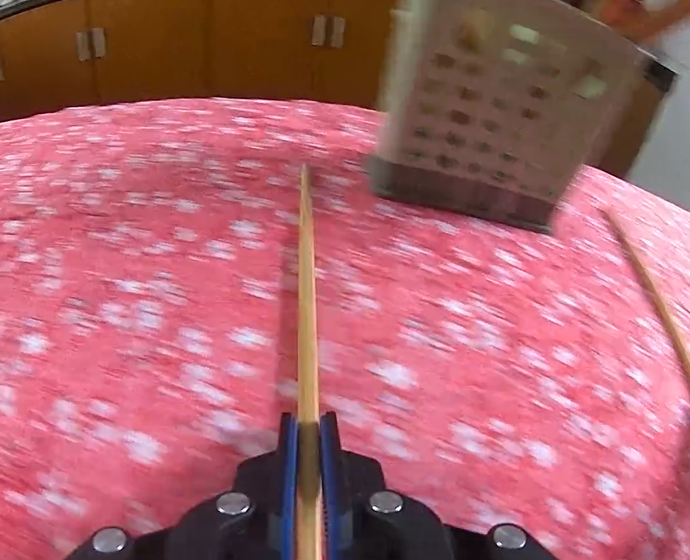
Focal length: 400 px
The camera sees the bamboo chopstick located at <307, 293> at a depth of 14.6 centimetres.
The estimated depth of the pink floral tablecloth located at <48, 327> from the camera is 11.7 centimetres.
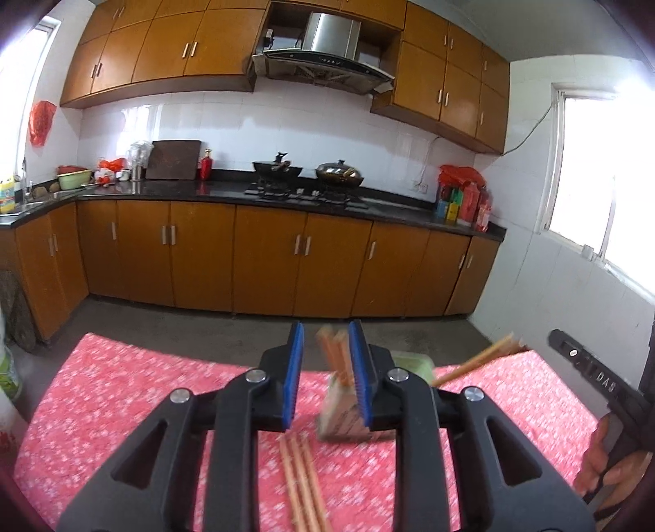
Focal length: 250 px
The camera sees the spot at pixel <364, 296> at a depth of 156.2 centimetres.
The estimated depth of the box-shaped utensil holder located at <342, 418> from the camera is 27.1 centimetres.
